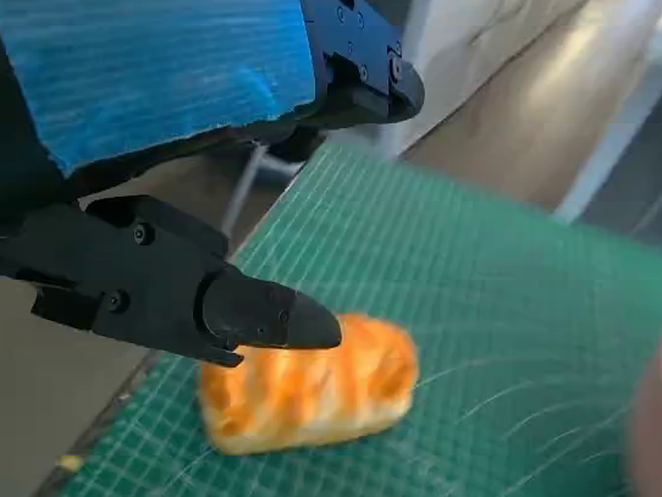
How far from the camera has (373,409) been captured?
9.37 inches

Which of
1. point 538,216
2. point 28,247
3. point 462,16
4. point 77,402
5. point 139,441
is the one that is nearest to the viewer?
point 28,247

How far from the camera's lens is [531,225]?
1.341 ft

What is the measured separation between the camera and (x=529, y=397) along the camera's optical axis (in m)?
0.29

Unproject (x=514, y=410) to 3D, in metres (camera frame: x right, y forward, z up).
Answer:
(0.107, 0.279, -0.095)

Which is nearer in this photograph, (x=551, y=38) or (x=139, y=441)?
(x=139, y=441)

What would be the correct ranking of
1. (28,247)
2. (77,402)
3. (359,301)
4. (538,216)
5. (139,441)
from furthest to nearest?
(77,402) → (538,216) → (359,301) → (139,441) → (28,247)

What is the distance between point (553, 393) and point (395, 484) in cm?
12.0

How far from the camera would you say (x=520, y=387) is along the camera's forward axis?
0.29m

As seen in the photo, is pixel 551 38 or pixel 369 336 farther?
pixel 551 38

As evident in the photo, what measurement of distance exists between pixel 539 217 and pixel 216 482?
0.33 m

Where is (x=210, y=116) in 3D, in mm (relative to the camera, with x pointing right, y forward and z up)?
(-16, 64, 18)

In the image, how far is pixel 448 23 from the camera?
1.31 metres

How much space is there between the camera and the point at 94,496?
0.699 feet

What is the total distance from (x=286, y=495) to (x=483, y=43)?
69.64 inches

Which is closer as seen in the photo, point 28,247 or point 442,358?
point 28,247

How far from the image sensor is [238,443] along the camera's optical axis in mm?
222

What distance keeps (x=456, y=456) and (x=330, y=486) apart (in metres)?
0.07

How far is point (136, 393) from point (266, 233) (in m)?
0.14

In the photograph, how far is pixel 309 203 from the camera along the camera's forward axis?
0.38m

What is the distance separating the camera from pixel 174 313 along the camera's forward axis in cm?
9.0

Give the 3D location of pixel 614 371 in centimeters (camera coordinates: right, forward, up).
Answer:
(18.5, 31.1, -8.0)

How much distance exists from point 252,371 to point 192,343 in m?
0.14
